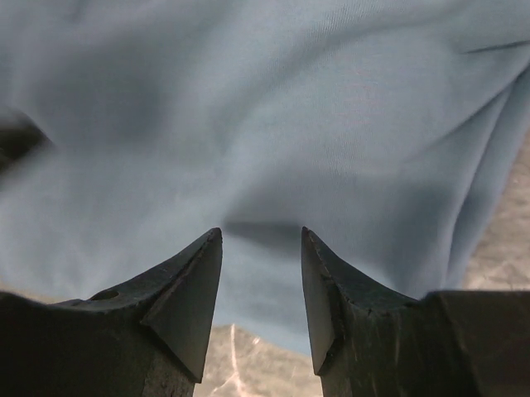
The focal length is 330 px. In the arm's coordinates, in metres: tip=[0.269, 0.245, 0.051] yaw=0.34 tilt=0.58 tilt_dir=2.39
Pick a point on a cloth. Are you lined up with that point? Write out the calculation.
Cloth: pixel (361, 121)
Spot straight below the gripper: (277, 213)
Offset right in the image ≈ 0.039 m
Offset up in the image ≈ 0.049 m
Image right, in the arm's axes = (cos(yaw), sin(yaw)) = (cos(0.34), sin(0.34)) = (0.943, 0.333)
Image up, in the arm's axes = (-sin(yaw), cos(yaw)) = (-0.333, 0.943)
Move = offset right · image right + offset up · image up = 0.039 · (0.943, 0.333) + 0.049 · (-0.333, 0.943) = (0.020, 0.059) m
Goal = tip + move = (0.269, 0.245) + (0.020, 0.059) = (0.289, 0.304) m
Length of the move = √(0.020² + 0.059²) = 0.062 m
Lined up (within 0.02 m)? 0.062 ≥ 0.02, so no
